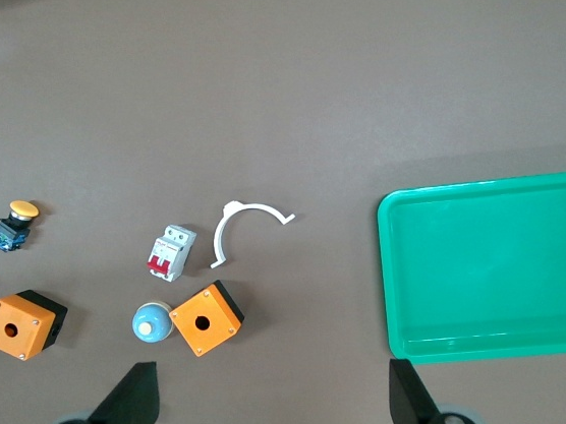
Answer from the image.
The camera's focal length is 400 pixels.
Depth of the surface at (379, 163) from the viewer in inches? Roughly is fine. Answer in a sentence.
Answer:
The range from the camera to the surface at (379, 163) is 23 inches.
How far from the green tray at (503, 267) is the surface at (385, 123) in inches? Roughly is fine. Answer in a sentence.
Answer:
The distance from the surface at (385, 123) to the green tray at (503, 267) is 11 inches.
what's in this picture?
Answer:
a green tray on a grey surface with some small parts beside it, including two orange and black blocks, a curved white piece and a round blue item, with dark gripper fingers at the bottom edge.
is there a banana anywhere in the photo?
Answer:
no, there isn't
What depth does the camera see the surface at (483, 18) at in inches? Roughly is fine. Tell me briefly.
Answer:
The surface at (483, 18) is at a depth of 22 inches.
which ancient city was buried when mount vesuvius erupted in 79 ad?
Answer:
pompeii
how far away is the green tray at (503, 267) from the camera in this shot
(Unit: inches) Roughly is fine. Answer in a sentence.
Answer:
From the lens, the green tray at (503, 267) is about 23 inches away.
